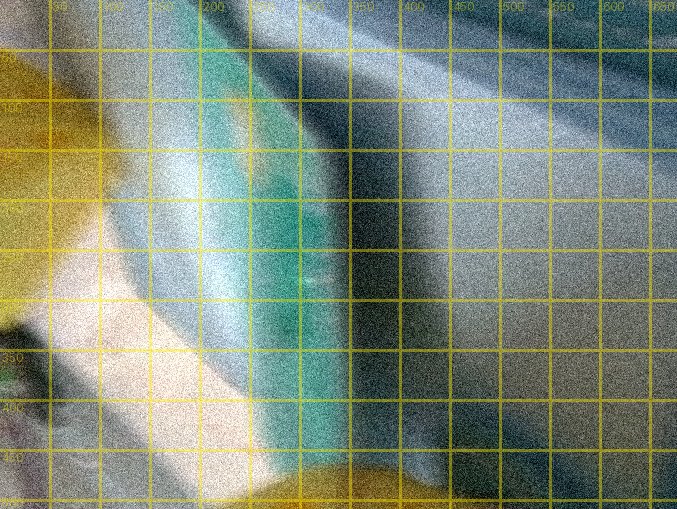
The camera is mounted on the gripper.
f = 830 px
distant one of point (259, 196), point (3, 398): Point (3, 398)
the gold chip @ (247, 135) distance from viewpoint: 10 cm
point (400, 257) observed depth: 9 cm
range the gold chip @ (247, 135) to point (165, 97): 4 cm
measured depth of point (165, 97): 13 cm
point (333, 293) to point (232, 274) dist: 6 cm
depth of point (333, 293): 8 cm
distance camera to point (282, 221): 9 cm
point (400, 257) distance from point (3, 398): 41 cm
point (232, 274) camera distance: 14 cm
